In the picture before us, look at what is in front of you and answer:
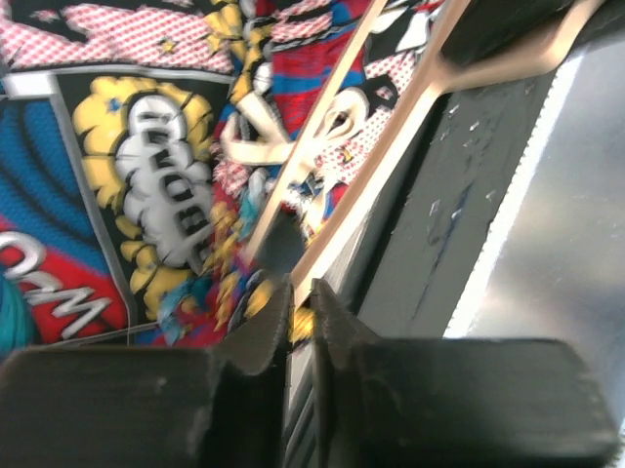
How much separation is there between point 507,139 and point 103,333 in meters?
0.400

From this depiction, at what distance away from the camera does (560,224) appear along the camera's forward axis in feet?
1.408

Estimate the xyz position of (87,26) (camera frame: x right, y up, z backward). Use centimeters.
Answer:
(-12.9, 12.0, -21.6)

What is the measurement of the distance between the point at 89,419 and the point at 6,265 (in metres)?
0.263

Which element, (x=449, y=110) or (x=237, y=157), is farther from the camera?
(x=449, y=110)

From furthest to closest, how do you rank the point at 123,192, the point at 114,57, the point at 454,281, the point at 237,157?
the point at 454,281 > the point at 237,157 > the point at 123,192 > the point at 114,57

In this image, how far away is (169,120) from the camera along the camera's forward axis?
261 mm

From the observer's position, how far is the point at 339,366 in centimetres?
6.3

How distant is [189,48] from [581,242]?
1.507ft

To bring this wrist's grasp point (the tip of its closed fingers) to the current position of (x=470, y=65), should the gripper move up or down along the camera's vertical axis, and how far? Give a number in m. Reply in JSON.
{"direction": "up", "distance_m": 0.079}

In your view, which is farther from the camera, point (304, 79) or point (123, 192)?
point (304, 79)

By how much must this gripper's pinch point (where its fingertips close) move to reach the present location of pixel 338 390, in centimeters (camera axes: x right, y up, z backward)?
(0.7, -0.6, 9.1)

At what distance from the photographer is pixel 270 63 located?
28.0 centimetres

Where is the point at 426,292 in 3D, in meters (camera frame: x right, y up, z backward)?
(0.112, -0.056, -0.379)

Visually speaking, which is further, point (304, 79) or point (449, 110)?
point (449, 110)

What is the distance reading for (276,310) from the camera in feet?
0.350

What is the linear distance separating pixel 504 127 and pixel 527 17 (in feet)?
0.994

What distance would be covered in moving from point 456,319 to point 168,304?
28.2 cm

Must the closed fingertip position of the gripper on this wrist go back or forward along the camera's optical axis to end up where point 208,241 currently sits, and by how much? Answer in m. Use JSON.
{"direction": "forward", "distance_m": 0.142}

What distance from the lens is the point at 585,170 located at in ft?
1.409

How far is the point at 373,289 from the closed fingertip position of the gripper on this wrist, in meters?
0.223

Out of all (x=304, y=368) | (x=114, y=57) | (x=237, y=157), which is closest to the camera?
(x=114, y=57)

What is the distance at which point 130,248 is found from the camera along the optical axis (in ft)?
0.868

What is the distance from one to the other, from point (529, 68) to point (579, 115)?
37.6cm

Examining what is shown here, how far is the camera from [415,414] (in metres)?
0.033

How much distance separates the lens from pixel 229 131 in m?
0.275

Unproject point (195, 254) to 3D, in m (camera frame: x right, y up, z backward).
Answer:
(-0.089, -0.014, -0.290)
